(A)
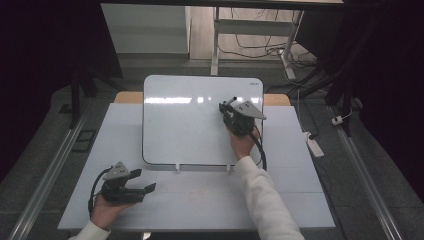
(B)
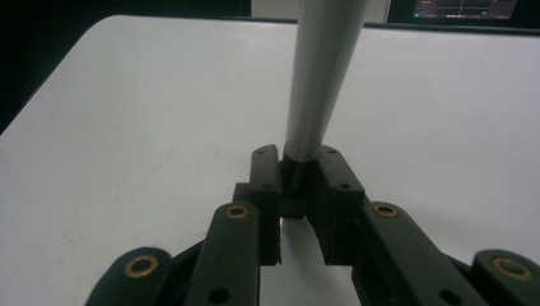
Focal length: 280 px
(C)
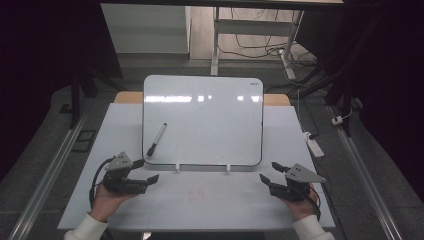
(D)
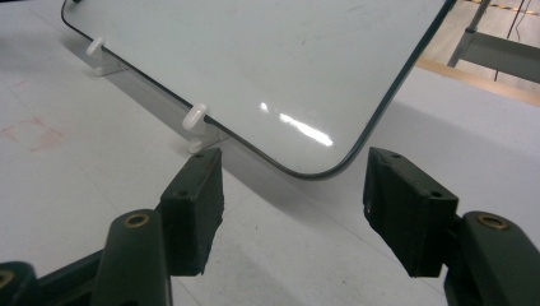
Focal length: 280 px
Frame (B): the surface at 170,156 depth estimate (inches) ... 7.0
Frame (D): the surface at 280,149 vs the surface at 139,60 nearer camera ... surface at 280,149
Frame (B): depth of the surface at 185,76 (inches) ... 8.5
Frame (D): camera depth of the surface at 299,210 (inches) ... 7.4
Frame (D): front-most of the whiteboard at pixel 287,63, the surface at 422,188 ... surface at 422,188
